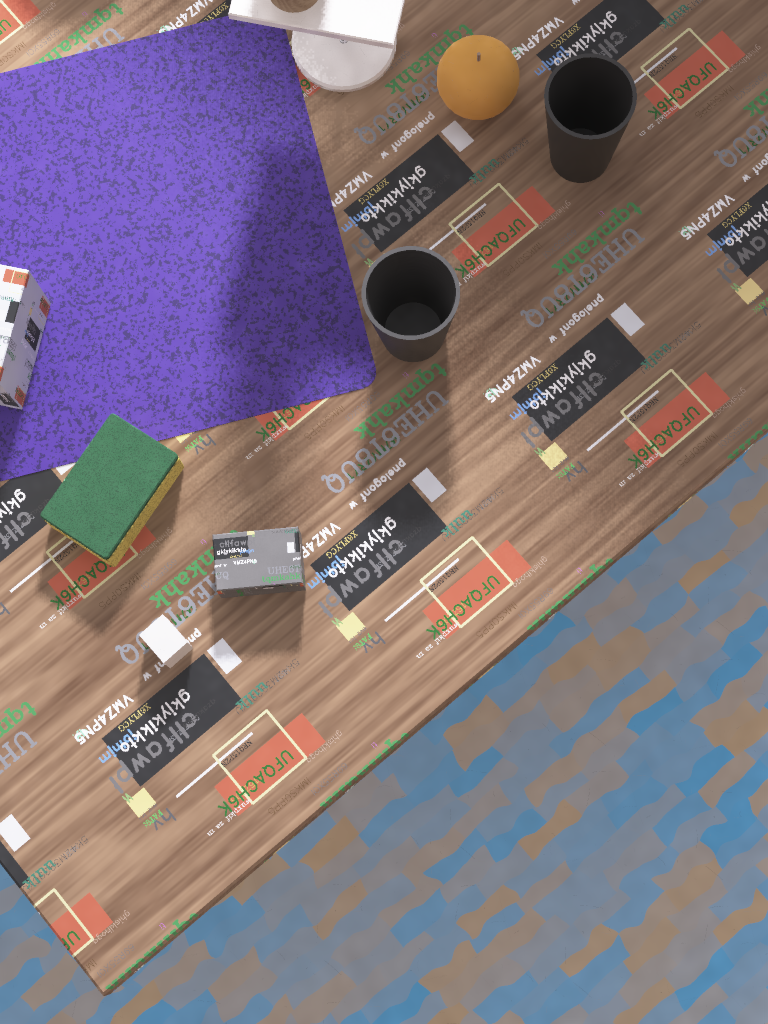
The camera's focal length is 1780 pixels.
Input: Let me know the depth of the cup at pixel [411, 301]. Report lengths in feet. Roughly is fine. Use a full sentence.
Output: From the viewpoint of this photo, the cup at pixel [411, 301] is 4 ft away.
Input: Depth of the box at pixel [259, 562] from the viewer, in feet? Roughly is fine. Use a full sentence.
Output: From the look of it, the box at pixel [259, 562] is 4 ft from the camera.
